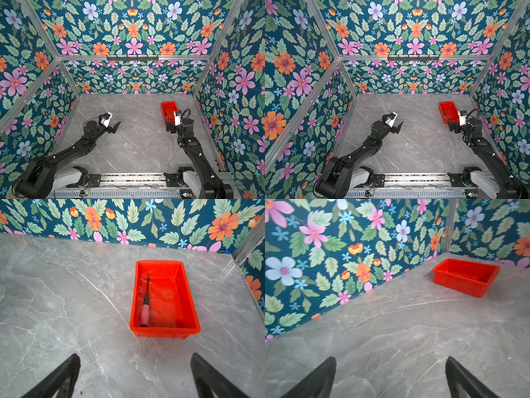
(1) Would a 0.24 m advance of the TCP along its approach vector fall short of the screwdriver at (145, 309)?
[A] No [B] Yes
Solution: A
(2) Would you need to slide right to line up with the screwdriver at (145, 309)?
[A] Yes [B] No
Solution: A
